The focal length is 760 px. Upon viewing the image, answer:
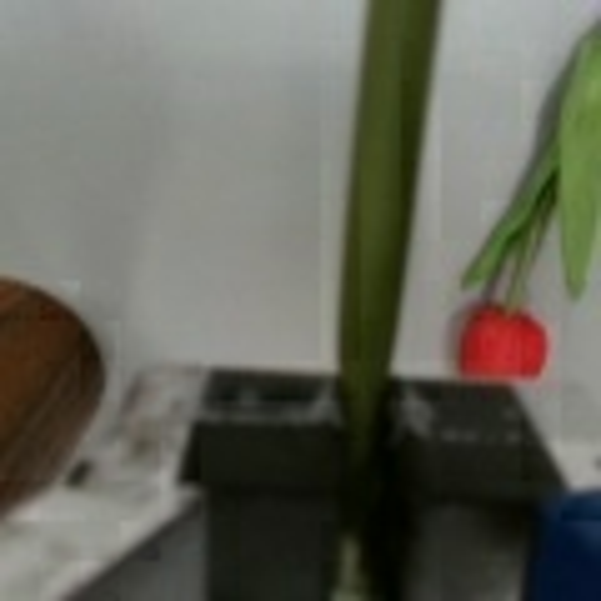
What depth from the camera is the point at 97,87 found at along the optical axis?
0.952 feet

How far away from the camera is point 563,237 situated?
277 millimetres

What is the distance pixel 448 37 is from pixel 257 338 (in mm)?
142

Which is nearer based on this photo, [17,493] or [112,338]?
[17,493]

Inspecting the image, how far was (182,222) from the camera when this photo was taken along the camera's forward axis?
310 millimetres

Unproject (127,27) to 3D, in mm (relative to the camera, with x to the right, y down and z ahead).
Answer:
(-72, -109, 281)

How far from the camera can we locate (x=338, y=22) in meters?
0.277

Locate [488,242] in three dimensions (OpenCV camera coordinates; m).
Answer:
(0.066, -0.033, 0.305)

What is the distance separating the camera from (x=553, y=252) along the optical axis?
307mm

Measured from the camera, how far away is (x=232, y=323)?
0.326 metres

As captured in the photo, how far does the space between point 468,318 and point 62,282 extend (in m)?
0.172

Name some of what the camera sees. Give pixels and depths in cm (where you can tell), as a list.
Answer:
- bare green stem (383, 187)
- red tulip (503, 343): 29.6 cm
- brown vase (37, 388): 27.9 cm
- pale table (187, 187): 30.4 cm

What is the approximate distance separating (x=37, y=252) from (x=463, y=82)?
7.26 inches

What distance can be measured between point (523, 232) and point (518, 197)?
0.014 m

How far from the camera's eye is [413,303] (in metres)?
0.319

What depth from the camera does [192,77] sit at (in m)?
0.287

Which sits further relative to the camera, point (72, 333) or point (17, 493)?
point (72, 333)
